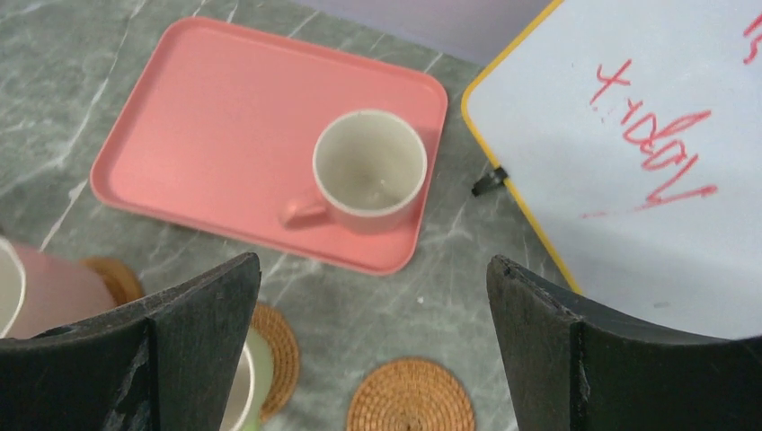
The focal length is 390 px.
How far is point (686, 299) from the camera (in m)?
0.290
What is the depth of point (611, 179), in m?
0.307
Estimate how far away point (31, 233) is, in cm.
34.6
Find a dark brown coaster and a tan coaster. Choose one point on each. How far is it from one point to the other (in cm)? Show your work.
Dark brown coaster: at (119, 278), depth ≈ 33.5 cm
Tan coaster: at (411, 399), depth ≈ 32.6 cm
Offset in the image plane ≈ 27.1 cm
Depth offset = 33.5 − 32.6 = 0.9 cm
Distance = √(offset in the image plane² + depth offset²) = √(27.1² + 0.9²) = 27.1 cm
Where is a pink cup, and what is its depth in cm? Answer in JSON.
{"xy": [368, 156], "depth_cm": 33.9}
